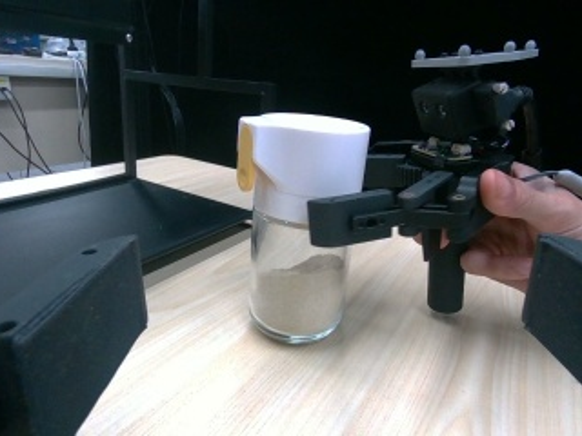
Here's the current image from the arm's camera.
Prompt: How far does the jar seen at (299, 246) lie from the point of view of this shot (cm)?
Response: That's 19.6 cm.

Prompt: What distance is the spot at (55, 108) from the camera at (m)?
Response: Around 1.597 m.

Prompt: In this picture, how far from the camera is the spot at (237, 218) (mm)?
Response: About 365 mm from the camera.

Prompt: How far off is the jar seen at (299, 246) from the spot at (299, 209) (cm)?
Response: I'd say 2.0 cm.

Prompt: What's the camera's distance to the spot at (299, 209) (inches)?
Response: Close to 7.3 in.

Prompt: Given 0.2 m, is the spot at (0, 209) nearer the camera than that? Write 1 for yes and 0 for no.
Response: 0

